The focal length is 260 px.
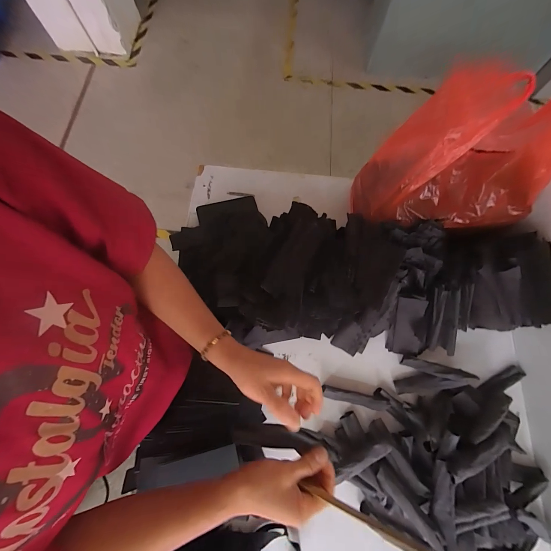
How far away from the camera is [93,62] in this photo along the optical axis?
197.7 cm

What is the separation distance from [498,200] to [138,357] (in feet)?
2.475

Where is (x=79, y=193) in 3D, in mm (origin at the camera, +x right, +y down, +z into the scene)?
(-192, -80, 259)

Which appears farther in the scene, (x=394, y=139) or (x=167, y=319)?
(x=394, y=139)

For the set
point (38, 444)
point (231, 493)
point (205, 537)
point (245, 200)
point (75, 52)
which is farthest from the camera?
point (75, 52)

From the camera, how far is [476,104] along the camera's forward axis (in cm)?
46.5

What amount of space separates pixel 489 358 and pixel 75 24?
2.988 meters

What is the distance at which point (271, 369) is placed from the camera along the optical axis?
0.341 metres

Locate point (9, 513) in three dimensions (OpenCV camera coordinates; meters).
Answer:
(-0.202, 0.180, 0.200)

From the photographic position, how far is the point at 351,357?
2.103 ft

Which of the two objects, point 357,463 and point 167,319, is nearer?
point 167,319

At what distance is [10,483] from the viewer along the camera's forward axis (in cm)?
19.9

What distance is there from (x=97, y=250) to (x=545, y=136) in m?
0.707

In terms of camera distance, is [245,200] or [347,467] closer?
[347,467]

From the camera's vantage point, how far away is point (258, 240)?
1.952 feet

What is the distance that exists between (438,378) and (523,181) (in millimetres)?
441

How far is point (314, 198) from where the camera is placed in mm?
724

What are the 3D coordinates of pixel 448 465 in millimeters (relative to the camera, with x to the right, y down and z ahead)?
(326, 357, 496)

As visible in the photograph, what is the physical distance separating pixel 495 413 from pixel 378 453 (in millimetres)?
259

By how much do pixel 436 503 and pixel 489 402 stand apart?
23.6 centimetres

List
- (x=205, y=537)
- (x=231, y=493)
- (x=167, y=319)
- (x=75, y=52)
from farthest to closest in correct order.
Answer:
1. (x=75, y=52)
2. (x=205, y=537)
3. (x=167, y=319)
4. (x=231, y=493)

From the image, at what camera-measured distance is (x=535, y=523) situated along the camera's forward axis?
0.501 m

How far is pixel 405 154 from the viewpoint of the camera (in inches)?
23.82
